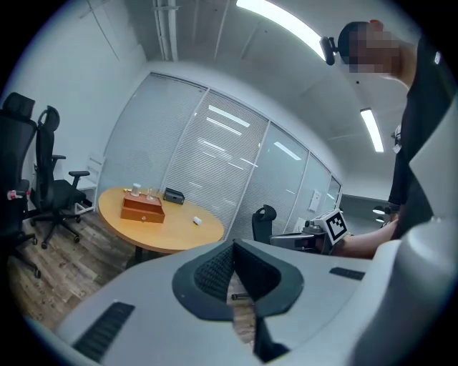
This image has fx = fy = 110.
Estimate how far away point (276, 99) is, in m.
1.647
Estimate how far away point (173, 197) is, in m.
1.005
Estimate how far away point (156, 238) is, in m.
0.411
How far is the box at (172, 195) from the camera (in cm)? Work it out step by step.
Actual size ~ 20.1 cm
Edge pixels: (164, 193), (184, 199)
Size in the image = sqrt((184 - 164)**2 + (199 - 193)**2) = 21 px
Distance = focal length * actual size / size in the image = 110 * 20.1 / 21 = 105.3 cm
